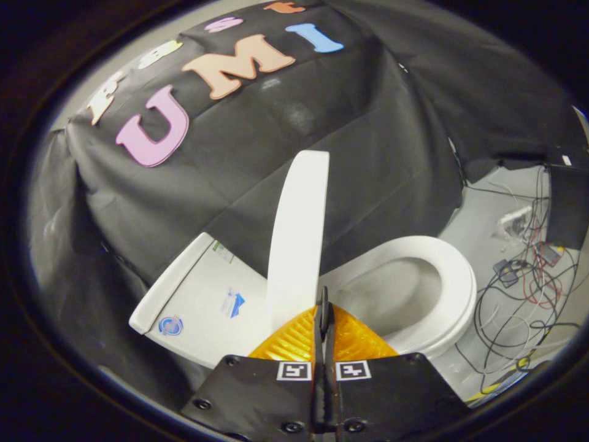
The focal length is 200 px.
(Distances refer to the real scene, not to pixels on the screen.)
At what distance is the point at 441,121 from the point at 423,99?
0.566 feet

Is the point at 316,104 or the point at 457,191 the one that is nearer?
the point at 316,104

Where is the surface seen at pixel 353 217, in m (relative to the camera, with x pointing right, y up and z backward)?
(0.222, 0.016, -0.734)

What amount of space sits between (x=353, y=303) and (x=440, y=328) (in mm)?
258

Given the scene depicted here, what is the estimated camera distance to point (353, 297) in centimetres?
44.1

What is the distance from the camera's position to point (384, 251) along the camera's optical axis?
1.329 ft

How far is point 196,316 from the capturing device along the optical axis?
30.9 cm

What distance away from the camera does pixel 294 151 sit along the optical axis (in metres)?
0.65

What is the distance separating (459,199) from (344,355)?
3.818 ft

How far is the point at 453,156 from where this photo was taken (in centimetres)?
77.1

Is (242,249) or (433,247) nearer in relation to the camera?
(433,247)

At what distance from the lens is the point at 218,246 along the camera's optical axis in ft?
1.63

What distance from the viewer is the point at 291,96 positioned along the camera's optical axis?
23.01 inches

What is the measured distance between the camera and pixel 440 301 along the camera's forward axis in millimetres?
237

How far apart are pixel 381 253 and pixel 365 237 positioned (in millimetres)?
362

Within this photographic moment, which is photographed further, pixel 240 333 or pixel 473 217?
pixel 473 217

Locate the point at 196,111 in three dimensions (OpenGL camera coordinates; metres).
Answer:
(-0.359, 0.433, -0.538)

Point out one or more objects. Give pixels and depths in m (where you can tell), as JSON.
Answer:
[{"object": "raised white plastic toilet lid", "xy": [299, 239]}, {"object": "floor", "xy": [475, 227], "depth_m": 0.648}]
